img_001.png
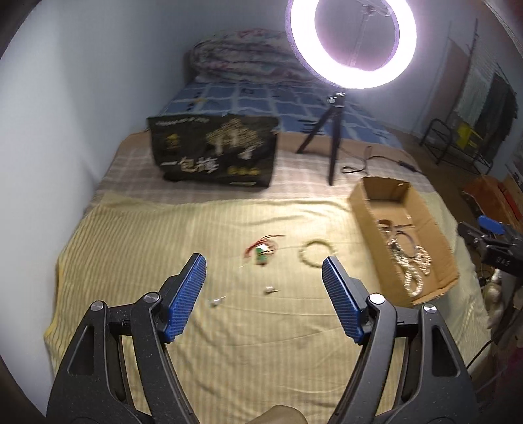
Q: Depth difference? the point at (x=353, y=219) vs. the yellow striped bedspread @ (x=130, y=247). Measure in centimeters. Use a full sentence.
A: Depth-wise, the point at (x=353, y=219) exceeds the yellow striped bedspread @ (x=130, y=247) by 9.1 cm.
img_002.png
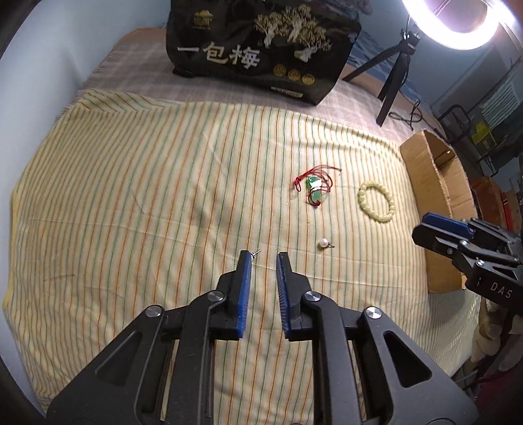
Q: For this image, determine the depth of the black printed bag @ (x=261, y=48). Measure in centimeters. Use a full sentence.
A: The z-distance from the camera to the black printed bag @ (x=261, y=48) is 19.9 cm.
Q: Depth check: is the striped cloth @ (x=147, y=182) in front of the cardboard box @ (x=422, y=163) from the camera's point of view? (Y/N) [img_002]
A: Y
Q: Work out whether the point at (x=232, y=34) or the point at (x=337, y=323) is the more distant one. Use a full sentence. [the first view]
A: From the camera's viewpoint, the farther of the point at (x=232, y=34) and the point at (x=337, y=323) is the point at (x=232, y=34).
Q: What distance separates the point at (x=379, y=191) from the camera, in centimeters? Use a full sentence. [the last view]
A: The distance between the camera and the point at (x=379, y=191) comes out to 23.9 cm.
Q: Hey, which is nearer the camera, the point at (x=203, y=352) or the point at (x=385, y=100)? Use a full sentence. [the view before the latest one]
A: Between the point at (x=203, y=352) and the point at (x=385, y=100), the one that comes first in depth is the point at (x=203, y=352).
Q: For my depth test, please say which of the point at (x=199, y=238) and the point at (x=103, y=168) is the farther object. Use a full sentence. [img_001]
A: In terms of distance to the camera, between the point at (x=199, y=238) and the point at (x=103, y=168) the larger belongs to the point at (x=103, y=168).
